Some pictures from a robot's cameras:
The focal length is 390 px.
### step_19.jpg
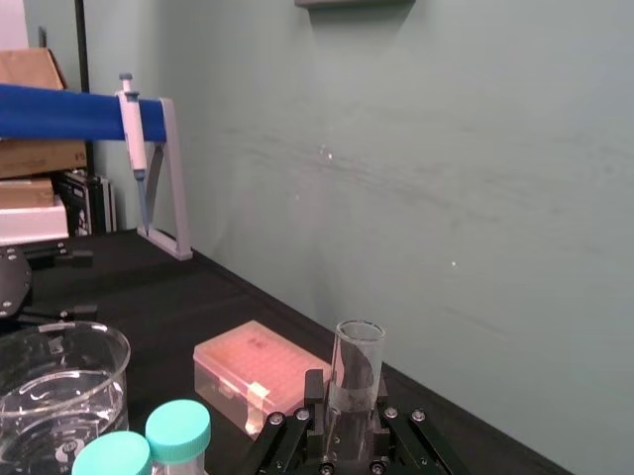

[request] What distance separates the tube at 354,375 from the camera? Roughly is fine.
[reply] Estimated at 144 millimeters.
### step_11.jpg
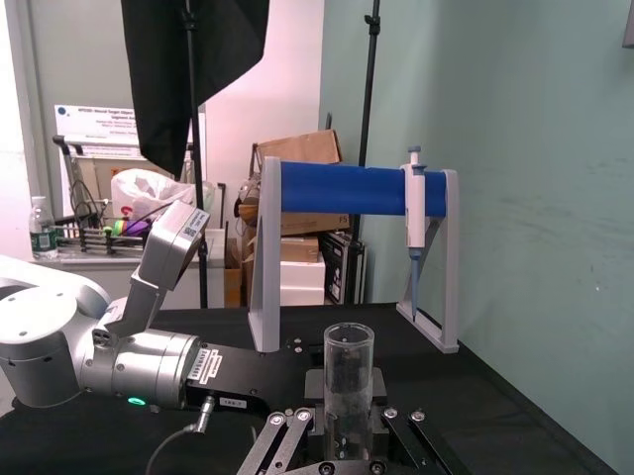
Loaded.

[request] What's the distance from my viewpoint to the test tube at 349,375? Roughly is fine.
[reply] Approximately 144 millimeters.
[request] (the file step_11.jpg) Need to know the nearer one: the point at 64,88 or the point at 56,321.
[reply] The point at 56,321 is closer.
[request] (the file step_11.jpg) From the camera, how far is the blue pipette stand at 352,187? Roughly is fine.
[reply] About 556 millimeters.
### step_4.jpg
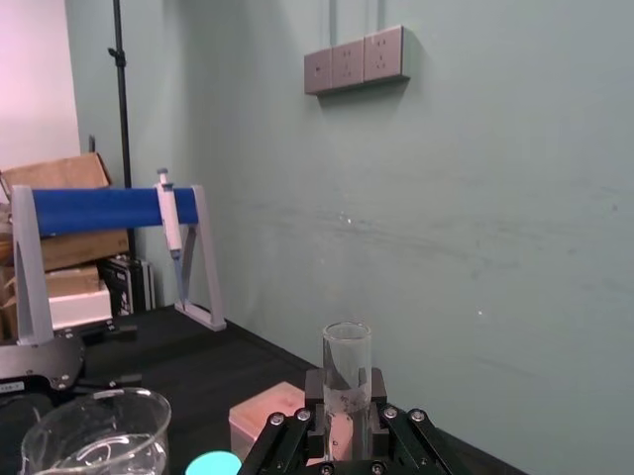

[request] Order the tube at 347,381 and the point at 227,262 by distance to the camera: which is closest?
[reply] The tube at 347,381, it seems.
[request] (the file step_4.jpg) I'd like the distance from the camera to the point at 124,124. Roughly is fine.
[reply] It's roughly 1091 millimeters from the lens.
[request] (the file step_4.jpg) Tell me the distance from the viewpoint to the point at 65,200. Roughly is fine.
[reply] Depth: 597 millimeters.
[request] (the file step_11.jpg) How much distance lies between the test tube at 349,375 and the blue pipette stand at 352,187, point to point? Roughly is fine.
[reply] Just about 433 millimeters.
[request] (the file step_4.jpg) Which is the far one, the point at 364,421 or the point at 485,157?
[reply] The point at 485,157.
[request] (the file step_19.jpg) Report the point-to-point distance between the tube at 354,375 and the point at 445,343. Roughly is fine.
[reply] 665 millimeters
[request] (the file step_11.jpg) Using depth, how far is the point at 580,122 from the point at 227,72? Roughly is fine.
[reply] Just about 888 millimeters.
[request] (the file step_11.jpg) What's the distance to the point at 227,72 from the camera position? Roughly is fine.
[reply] The depth is 1112 millimeters.
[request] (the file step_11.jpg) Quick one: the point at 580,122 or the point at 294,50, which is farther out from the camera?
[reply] Looks like the point at 294,50.
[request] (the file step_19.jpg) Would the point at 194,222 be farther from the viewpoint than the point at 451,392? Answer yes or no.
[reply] Yes.
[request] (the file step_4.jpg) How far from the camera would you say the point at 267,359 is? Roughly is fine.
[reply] The point at 267,359 sits about 642 millimeters away.
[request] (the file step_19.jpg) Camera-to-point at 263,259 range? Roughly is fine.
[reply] Looks like 1084 millimeters.
